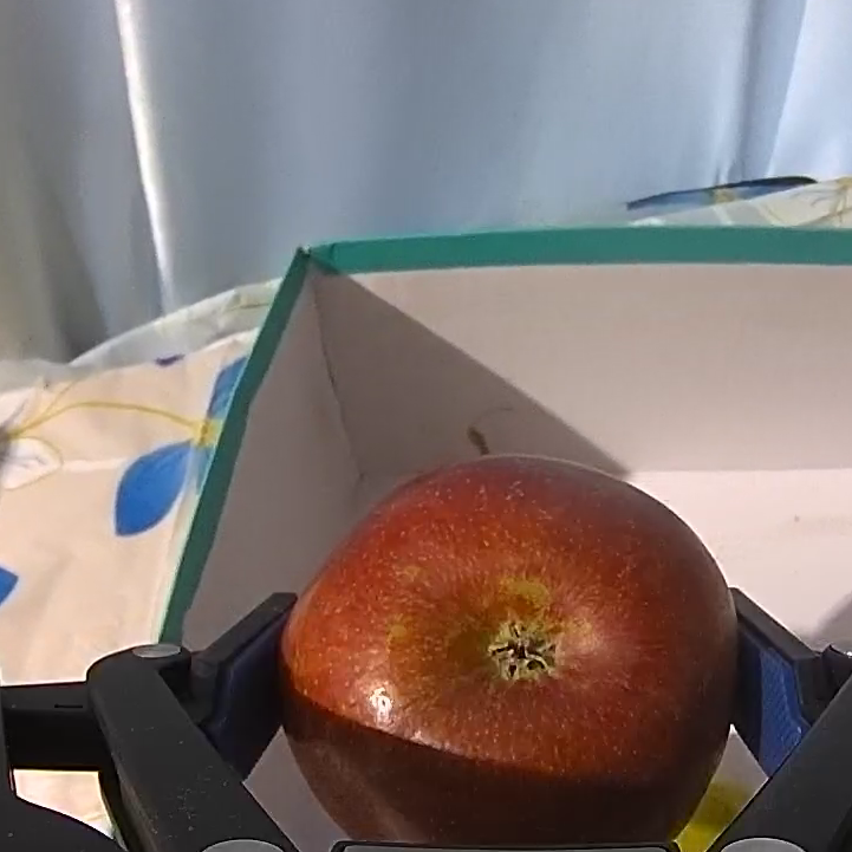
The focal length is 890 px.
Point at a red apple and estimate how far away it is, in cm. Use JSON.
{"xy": [508, 658], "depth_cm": 10.3}
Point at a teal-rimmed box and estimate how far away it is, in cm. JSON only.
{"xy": [850, 408], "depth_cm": 29.4}
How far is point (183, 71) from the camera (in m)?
0.338
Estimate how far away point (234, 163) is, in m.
0.382
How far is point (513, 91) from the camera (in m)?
0.415
